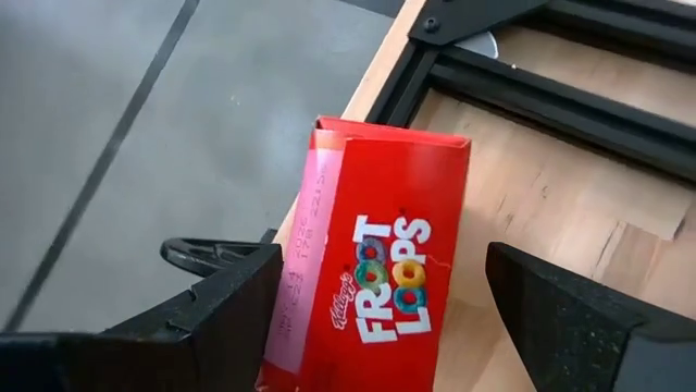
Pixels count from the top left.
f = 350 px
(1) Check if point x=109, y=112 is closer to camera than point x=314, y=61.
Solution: no
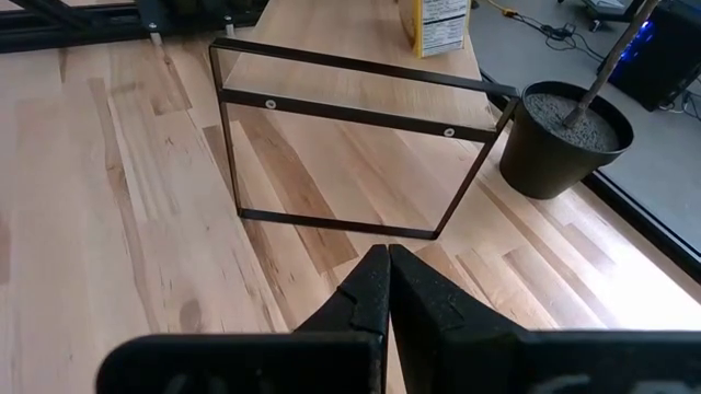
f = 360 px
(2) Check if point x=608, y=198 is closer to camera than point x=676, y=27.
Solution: yes
